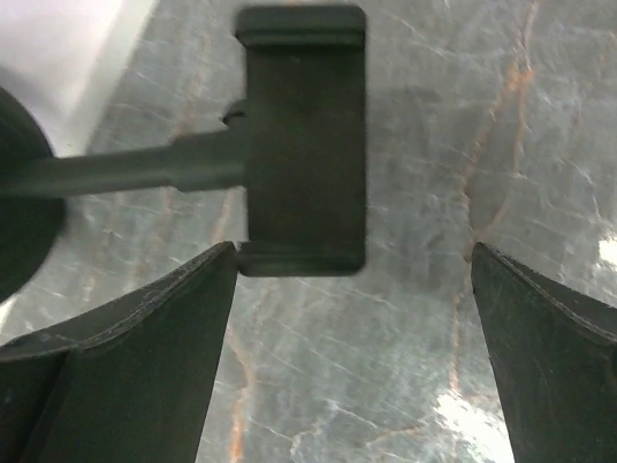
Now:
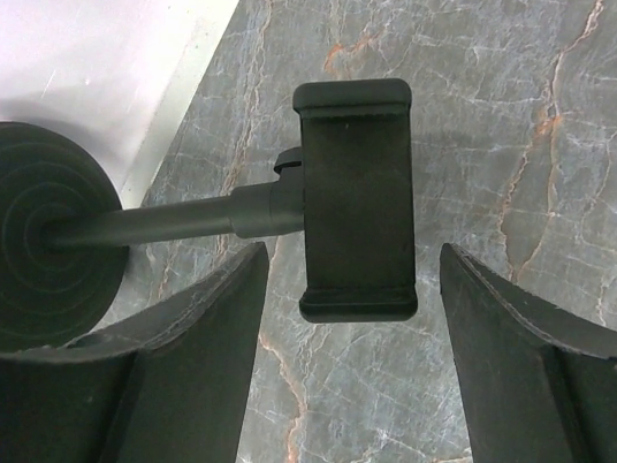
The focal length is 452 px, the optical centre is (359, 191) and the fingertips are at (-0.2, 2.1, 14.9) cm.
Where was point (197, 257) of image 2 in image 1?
[139, 217]
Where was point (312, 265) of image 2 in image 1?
[253, 213]
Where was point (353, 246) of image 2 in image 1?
[299, 197]
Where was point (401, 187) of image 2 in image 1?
[354, 129]
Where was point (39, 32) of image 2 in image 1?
out of view
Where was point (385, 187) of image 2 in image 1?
[336, 128]
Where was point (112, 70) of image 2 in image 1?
[45, 5]
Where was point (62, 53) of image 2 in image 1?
out of view
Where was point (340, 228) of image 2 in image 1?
[285, 176]
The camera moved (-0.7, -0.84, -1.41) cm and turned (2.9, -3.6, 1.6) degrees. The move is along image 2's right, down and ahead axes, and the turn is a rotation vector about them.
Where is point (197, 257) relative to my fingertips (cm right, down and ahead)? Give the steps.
Match in image 1: (139, 217)
Lens distortion: small
Without the rotation = (139, 217) rotated by (-2.9, 3.6, -1.6) degrees = (173, 245)
Disparity in x = 173 - 197 = -24 px
Pixels from centre = 173 - 359 = -186 px
Depth = (focal length * move right - pixels from centre * move ahead) / disparity = (452 * (-0.7) - (-186) * (-1.41)) / (-24) = (-316.4 - 262.26) / (-24) = -578.66 / (-24) = 24.1 cm
Right of the camera = (x - centre x) * depth / focal length = (197 - 359) * 24.1 / 452 = -8.6 cm
Down from the camera = (y - centre y) * depth / focal length = (257 - 191) * 24.1 / 452 = 3.5 cm
Offset = (right, down, depth) - fingertips = (-8.6, 3.5, 24.1) - (-0.2, 2.1, 14.9) = (-8.4, 1.4, 9.2) cm
Would the fingertips close on that exact spot? no
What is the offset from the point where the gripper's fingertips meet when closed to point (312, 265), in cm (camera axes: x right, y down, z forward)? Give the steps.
Match in image 1: (253, 213)
Lens distortion: small
Without the rotation = (253, 213) rotated by (-2.9, 3.6, -1.6) degrees = (283, 238)
Disparity in x = 283 - 312 = -29 px
Pixels from centre = 283 - 359 = -76 px
Depth = (focal length * move right - pixels from centre * move ahead) / disparity = (452 * (-0.7) - (-76) * (-1.41)) / (-29) = (-316.4 - 107.16) / (-29) = -423.56 / (-29) = 14.6 cm
Right of the camera = (x - centre x) * depth / focal length = (312 - 359) * 14.6 / 452 = -1.5 cm
Down from the camera = (y - centre y) * depth / focal length = (265 - 191) * 14.6 / 452 = 2.4 cm
Offset = (right, down, depth) - fingertips = (-1.5, 2.4, 14.6) - (-0.2, 2.1, 14.9) = (-1.3, 0.3, -0.3) cm
Would the fingertips close on that exact spot? yes
